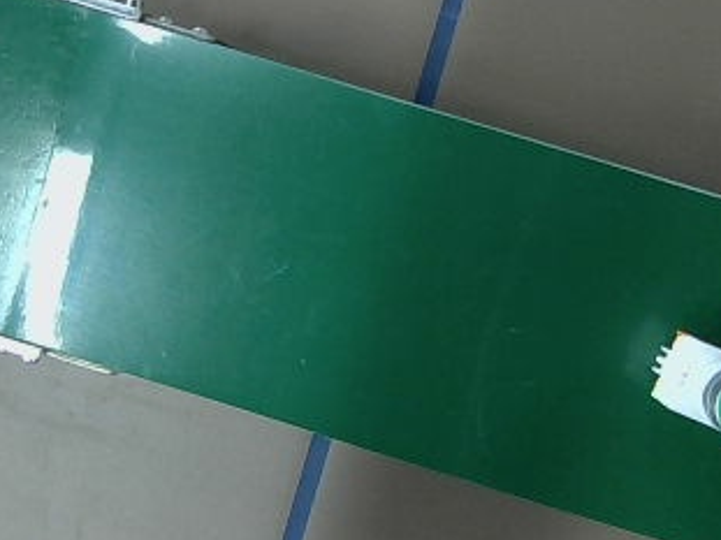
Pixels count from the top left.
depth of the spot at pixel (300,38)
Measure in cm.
52.5 centimeters
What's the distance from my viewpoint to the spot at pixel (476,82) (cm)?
52.9 centimeters
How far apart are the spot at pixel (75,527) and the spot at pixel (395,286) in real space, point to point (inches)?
8.7 inches
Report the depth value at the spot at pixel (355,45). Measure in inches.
20.7 inches
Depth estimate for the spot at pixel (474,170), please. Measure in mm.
461 millimeters
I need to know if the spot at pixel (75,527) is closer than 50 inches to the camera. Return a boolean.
True
